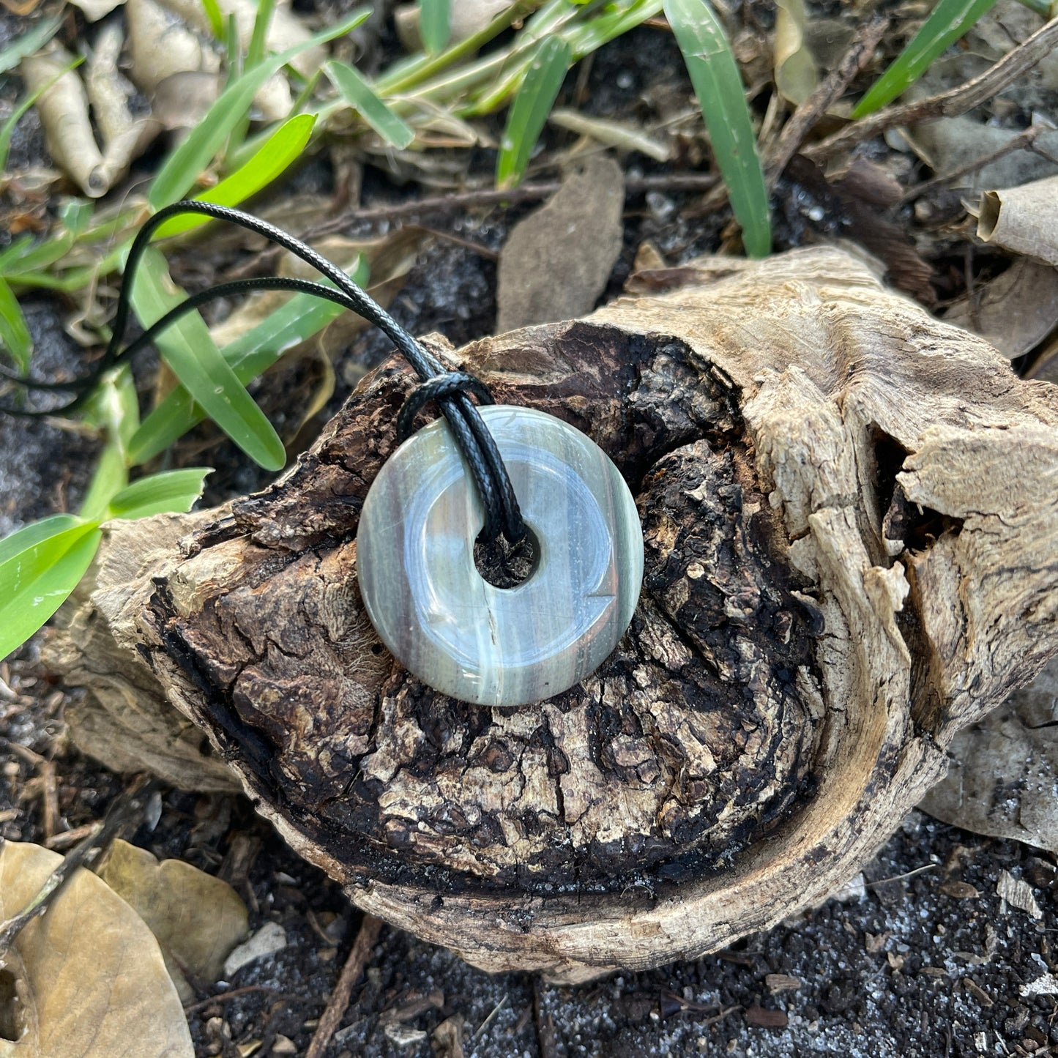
What's the actual width across the silverleaf jasper stone at x=477, y=611? [cm] -> From the image, the width of the silverleaf jasper stone at x=477, y=611 is estimated at 3.7 cm.
Looking at the picture, what's the actual width of the green grass blade at x=244, y=366? [cm] -> The span of the green grass blade at x=244, y=366 from edge to edge is 0.7 cm.
If you stretched a string from the dead leaf at x=564, y=251 straight to the silverleaf jasper stone at x=477, y=611, how long would it be? [cm] -> The dead leaf at x=564, y=251 and the silverleaf jasper stone at x=477, y=611 sit about 8.1 cm from each other.
will need to grip the dead leaf at x=564, y=251, how wide is it
[cm] -> The width across the dead leaf at x=564, y=251 works out to 1.8 cm.
